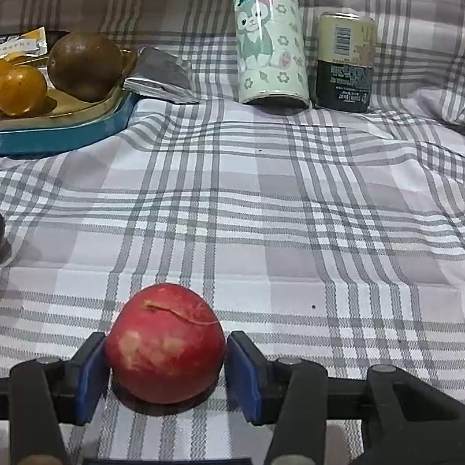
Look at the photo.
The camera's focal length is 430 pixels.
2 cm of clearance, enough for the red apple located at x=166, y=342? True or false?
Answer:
false
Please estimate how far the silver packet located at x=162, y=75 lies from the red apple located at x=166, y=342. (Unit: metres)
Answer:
about 0.296 m
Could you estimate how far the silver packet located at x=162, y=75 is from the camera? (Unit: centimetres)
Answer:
about 36.3 cm
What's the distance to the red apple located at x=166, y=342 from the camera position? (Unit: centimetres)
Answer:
about 12.3 cm
